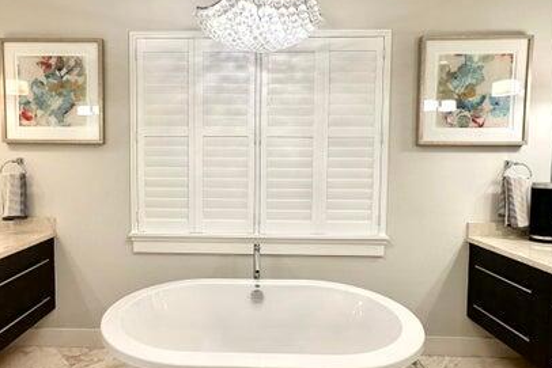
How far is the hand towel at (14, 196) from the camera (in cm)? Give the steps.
Edge pixels: (17, 167), (18, 218)
Physical size ≈ 37.1 cm
Size in pixels = √((18 - 17)² + (218 - 167)²) = 51 px
Focal length ≈ 350 px
Distance = focal length × physical size / size in pixels = 350 × 37.1 / 51 = 254.6 cm
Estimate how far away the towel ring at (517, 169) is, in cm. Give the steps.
Edge pixels: (503, 168), (532, 171)
Physical size ≈ 20.3 cm
Size in pixels = √((532 - 503)² + (171 - 168)²) = 29 px
Distance = focal length × physical size / size in pixels = 350 × 20.3 / 29 = 245.0 cm
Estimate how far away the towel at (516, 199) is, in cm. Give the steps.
Edge pixels: (517, 176), (513, 228)
Physical size ≈ 35.9 cm
Size in pixels = √((517 - 513)² + (228 - 176)²) = 52 px
Distance = focal length × physical size / size in pixels = 350 × 35.9 / 52 = 241.6 cm
